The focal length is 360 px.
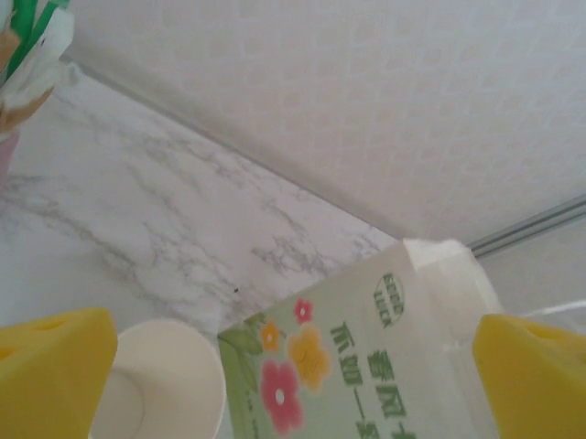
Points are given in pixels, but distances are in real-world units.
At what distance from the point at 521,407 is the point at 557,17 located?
53.1 centimetres

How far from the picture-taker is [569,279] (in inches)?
28.84

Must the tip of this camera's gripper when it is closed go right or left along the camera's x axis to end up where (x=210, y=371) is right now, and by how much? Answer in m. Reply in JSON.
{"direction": "left", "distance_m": 0.057}

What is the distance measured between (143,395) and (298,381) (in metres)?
0.131

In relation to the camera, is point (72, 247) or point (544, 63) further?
point (544, 63)

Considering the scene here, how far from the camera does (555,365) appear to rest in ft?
0.220

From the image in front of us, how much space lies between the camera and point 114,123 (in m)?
0.456

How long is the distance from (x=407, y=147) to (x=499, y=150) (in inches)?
6.43

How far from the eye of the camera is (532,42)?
0.458 m

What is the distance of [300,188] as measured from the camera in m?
0.661

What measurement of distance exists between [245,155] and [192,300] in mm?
277

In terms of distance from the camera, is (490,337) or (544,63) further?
(544,63)

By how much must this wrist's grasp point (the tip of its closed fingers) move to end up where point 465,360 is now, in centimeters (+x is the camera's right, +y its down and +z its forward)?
(10.3, 5.6, 11.7)

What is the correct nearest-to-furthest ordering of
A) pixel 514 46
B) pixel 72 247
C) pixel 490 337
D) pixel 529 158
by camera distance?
pixel 490 337, pixel 72 247, pixel 514 46, pixel 529 158

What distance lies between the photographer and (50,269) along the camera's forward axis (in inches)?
13.06

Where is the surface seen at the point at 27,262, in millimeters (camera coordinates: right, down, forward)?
(-239, 40, 322)

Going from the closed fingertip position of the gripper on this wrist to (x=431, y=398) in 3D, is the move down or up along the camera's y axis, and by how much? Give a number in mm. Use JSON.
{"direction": "down", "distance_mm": 80}

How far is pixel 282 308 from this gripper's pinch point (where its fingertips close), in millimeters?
241

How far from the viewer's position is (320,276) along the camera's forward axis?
582 mm

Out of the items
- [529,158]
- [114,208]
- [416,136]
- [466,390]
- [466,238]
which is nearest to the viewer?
[466,390]

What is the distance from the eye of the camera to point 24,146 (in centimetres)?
36.7

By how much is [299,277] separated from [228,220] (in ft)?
0.461

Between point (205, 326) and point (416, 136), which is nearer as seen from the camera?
point (205, 326)

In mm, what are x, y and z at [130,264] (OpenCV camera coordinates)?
(-174, 50, 384)

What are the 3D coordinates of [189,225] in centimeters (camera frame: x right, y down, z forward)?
(-13.1, 1.0, 45.9)

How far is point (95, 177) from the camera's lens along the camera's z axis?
1.323ft

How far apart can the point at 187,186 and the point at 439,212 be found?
549 mm
